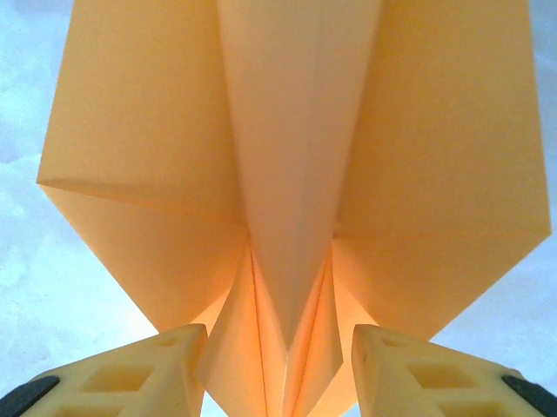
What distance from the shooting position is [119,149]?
8.2 cm

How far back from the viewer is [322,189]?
9.0 cm

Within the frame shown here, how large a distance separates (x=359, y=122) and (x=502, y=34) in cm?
4.5

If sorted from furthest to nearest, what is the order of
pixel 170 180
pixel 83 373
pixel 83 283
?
1. pixel 83 283
2. pixel 170 180
3. pixel 83 373

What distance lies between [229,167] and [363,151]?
0.119 feet

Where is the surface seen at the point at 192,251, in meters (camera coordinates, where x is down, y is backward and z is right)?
(0.010, -0.091, -0.023)

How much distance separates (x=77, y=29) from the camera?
0.263ft

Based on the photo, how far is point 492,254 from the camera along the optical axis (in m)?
0.089

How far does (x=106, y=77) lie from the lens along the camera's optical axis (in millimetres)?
81

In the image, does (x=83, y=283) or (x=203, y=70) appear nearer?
(x=203, y=70)

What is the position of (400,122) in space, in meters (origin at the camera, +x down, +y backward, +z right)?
(-0.024, -0.092, 0.033)

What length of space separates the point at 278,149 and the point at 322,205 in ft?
0.061

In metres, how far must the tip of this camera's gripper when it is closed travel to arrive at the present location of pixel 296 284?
0.018

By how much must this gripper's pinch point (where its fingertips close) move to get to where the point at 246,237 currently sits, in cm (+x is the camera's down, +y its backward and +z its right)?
(-2.8, 0.0, -0.9)

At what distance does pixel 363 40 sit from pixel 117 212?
7.6 cm

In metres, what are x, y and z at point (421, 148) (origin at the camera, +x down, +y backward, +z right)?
(-0.017, -0.091, 0.038)

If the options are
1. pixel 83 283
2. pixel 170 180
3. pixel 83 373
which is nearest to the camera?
pixel 83 373

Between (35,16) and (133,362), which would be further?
(35,16)

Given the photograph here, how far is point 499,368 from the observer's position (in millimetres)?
67

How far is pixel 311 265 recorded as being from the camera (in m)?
0.089

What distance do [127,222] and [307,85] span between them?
5.6 cm

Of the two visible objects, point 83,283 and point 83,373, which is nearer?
point 83,373

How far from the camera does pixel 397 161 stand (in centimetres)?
9.2

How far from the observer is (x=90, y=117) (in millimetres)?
80

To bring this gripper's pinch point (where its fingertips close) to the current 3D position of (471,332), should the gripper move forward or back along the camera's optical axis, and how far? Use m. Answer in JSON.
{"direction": "forward", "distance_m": 0.026}

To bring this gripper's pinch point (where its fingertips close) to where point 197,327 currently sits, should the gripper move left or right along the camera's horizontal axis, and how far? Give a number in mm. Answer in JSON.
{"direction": "left", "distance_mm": 21}
